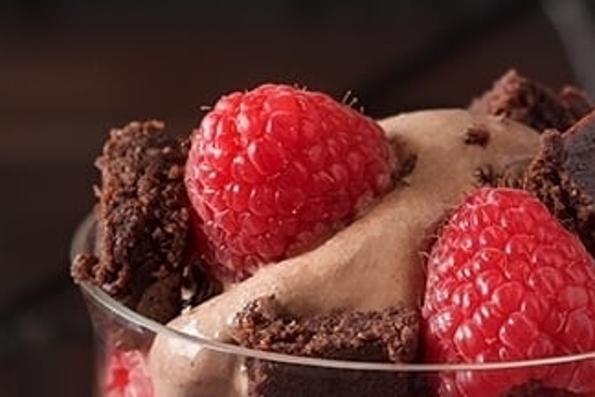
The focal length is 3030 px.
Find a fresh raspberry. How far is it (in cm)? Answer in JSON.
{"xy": [518, 311], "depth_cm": 31.7}
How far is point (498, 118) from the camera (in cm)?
34.7
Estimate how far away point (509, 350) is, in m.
0.317
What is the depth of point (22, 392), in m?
0.607
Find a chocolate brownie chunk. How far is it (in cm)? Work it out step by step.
Location: (140, 221)
Opposite edges: (138, 311), (144, 122)
Size in pixels = √((144 - 138)² + (311 - 122)²) = 189 px
True size ≈ 2.1 cm
Distance = focal length · true size / size in pixels = 3030 · 2.1 / 189 = 33.7 cm
